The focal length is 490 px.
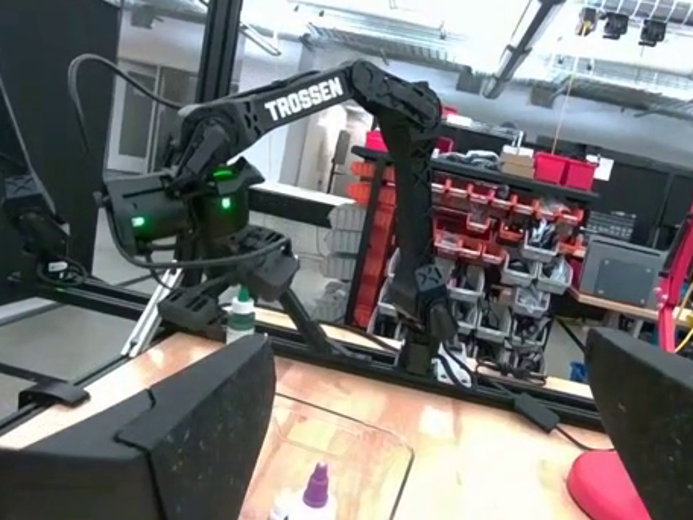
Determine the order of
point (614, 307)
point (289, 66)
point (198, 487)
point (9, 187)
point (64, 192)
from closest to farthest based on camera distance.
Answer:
point (198, 487) → point (9, 187) → point (614, 307) → point (64, 192) → point (289, 66)

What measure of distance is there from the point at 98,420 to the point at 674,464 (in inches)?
3.37

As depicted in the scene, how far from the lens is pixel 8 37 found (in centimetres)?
250.7

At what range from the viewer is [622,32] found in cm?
360.7

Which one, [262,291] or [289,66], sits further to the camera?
[289,66]

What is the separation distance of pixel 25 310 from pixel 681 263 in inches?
127.58

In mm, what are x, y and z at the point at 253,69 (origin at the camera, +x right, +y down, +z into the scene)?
(-947, -1964, 5120)

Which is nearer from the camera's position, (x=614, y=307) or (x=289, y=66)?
(x=614, y=307)

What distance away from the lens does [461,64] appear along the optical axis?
467.5cm

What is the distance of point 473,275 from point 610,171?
2.16 metres

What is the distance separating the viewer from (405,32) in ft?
14.94

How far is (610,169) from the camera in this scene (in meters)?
3.61

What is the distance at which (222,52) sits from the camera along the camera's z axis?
703mm

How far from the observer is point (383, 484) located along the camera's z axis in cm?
46.6

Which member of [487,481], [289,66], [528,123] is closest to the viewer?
[487,481]

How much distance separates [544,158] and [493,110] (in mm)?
2901

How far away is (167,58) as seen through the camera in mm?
4683

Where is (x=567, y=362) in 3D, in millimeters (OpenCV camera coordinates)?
(1467, 679, 3105)

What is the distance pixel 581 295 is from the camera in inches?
79.32

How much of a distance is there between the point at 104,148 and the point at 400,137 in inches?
110.10

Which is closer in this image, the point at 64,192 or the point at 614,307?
the point at 614,307

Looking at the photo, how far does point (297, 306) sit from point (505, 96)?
15.003 ft

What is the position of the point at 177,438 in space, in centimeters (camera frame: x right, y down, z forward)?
(-2.2, 2.3, 6.6)
